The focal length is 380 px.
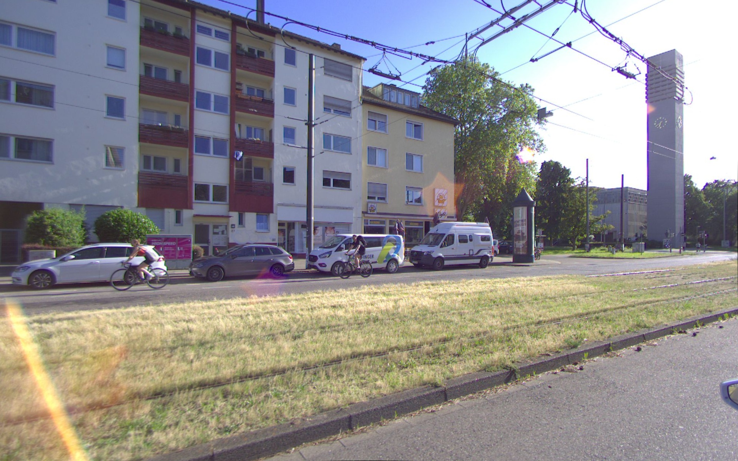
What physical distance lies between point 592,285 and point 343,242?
11.0 metres

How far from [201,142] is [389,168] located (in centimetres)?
1492

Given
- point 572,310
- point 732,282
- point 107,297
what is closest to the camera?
point 572,310

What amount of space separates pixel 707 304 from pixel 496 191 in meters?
48.1

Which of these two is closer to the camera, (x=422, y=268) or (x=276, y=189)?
(x=422, y=268)

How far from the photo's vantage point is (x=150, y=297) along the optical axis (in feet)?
31.6

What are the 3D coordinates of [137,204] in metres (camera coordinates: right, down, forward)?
(-13.68, -1.61, 22.03)

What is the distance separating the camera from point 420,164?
113ft

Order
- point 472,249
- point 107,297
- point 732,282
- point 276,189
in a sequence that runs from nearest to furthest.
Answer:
point 107,297
point 732,282
point 472,249
point 276,189

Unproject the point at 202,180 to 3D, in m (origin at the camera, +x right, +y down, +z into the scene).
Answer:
(-10.81, -3.24, 24.15)

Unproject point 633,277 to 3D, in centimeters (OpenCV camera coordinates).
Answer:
(923, 150, 1333)

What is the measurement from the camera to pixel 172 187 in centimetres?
2312

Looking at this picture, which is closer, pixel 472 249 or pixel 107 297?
pixel 107 297

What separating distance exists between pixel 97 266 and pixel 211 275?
3815 mm

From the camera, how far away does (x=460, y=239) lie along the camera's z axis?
76.1 feet

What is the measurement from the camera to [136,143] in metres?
22.2

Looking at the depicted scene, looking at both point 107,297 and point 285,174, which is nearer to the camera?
point 107,297

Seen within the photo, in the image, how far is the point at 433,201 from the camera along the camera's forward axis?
34939 mm

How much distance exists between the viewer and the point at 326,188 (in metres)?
28.7

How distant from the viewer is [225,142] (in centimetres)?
2501

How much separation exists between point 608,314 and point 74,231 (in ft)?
70.8

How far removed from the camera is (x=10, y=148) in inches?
756

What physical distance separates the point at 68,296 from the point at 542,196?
72.8 metres
